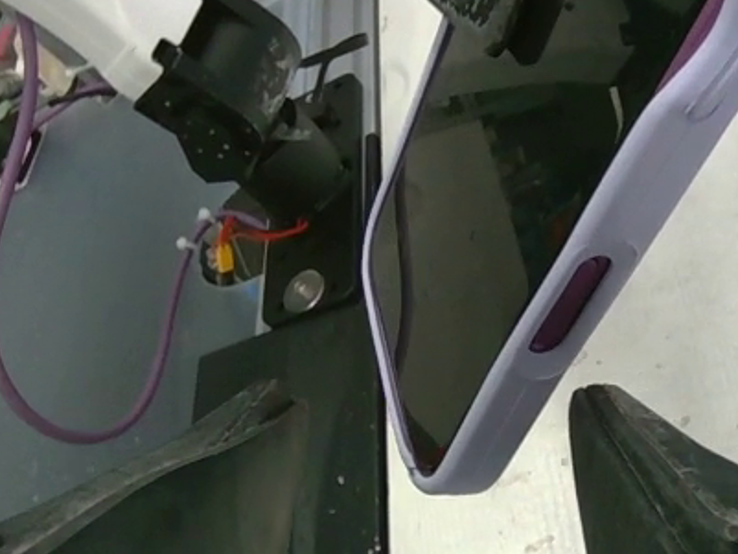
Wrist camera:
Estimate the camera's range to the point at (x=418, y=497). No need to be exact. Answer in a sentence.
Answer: The point at (x=418, y=497) is at a depth of 0.39 m.
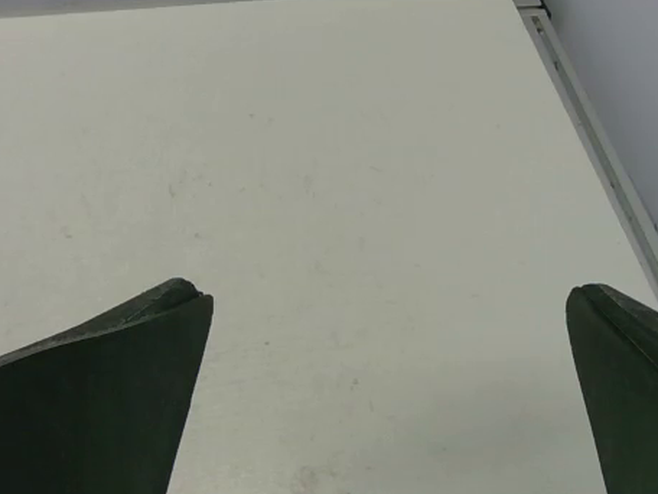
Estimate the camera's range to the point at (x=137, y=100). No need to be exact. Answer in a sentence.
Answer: The point at (x=137, y=100) is at a depth of 0.56 m.
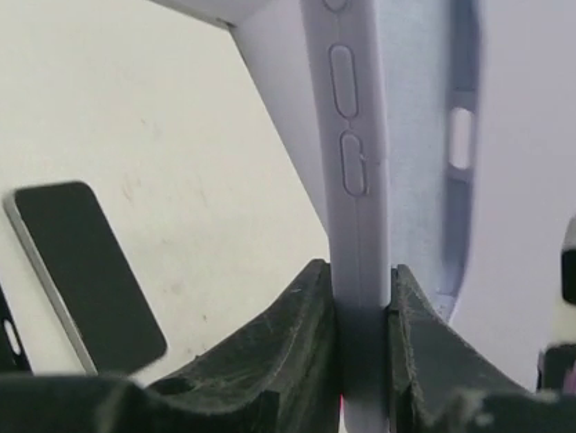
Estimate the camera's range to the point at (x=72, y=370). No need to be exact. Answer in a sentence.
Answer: The point at (x=72, y=370) is at a depth of 0.41 m.
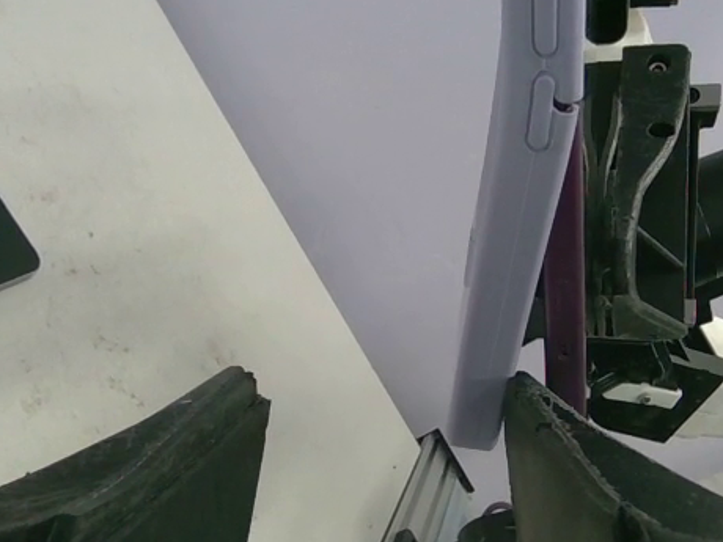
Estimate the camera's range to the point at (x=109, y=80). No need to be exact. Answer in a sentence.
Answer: The point at (x=109, y=80) is at a depth of 0.60 m.
